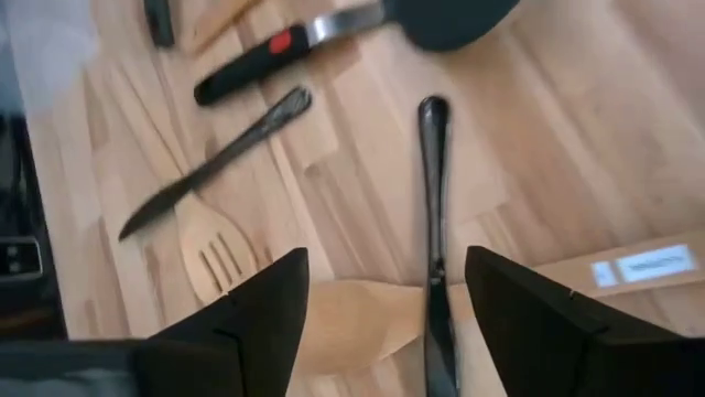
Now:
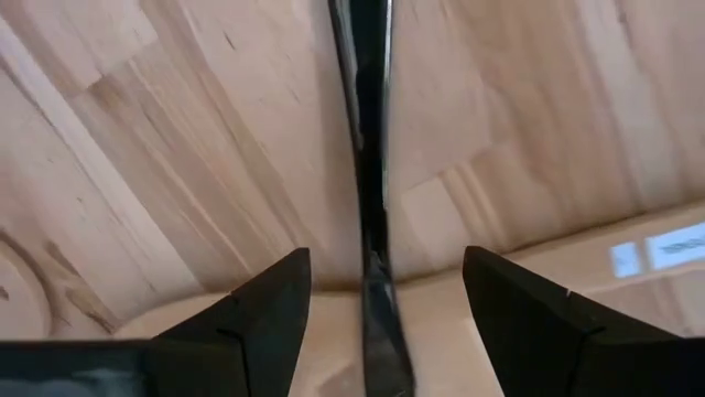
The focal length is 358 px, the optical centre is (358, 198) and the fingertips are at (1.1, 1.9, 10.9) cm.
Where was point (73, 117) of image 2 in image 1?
[295, 183]
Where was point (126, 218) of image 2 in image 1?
[306, 237]
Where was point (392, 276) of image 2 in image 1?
[446, 276]
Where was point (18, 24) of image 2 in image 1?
[284, 142]
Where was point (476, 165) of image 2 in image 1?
[500, 212]
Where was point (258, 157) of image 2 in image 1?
[379, 207]
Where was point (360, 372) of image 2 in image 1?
[422, 343]
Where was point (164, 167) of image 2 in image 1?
[331, 210]
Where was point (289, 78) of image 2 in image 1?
[398, 168]
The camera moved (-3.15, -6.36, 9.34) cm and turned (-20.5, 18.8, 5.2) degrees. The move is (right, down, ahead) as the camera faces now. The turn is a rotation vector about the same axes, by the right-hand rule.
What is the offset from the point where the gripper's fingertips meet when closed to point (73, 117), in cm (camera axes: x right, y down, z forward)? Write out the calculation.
Match in image 1: (295, 183)
Lens distortion: small
Corrected for the turn = (295, 183) rotated by (20.5, -18.8, -5.2) degrees = (140, 48)
Parallax in y = 48 - 117 = -69 px
Pixels from centre = 48 - 198 = -150 px
Depth = (focal length * move down - pixels from centre * move ahead) / parallax = (358 * (-6.36) - (-150) * 9.34) / (-69) = (-2276.88 - (-1401)) / (-69) = -875.88 / (-69) = 12.7 cm
Right of the camera ~ -10.3 cm
Down from the camera ~ -2.9 cm
From the fingertips = (right, down, depth) - fingertips = (-10.3, -2.9, 12.7) - (1.1, 1.9, 10.9) = (-11.4, -4.8, 1.8) cm
Between the fingers? no
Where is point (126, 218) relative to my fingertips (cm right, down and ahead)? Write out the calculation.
Match in image 1: (306, 237)
Lens distortion: small
Corrected for the turn = (306, 237) rotated by (20.5, -18.8, -5.2) degrees = (169, 114)
Parallax in y = 114 - 218 = -104 px
Pixels from centre = 114 - 198 = -84 px
Depth = (focal length * move down - pixels from centre * move ahead) / parallax = (358 * (-6.36) - (-84) * 9.34) / (-104) = (-2276.88 - (-784.56)) / (-104) = -1492.32 / (-104) = 14.3 cm
Right of the camera ~ -9.4 cm
Down from the camera ~ 0.8 cm
From the fingertips = (right, down, depth) - fingertips = (-9.4, 0.8, 14.3) - (1.1, 1.9, 10.9) = (-10.5, -1.1, 3.4) cm
Between the fingers? no
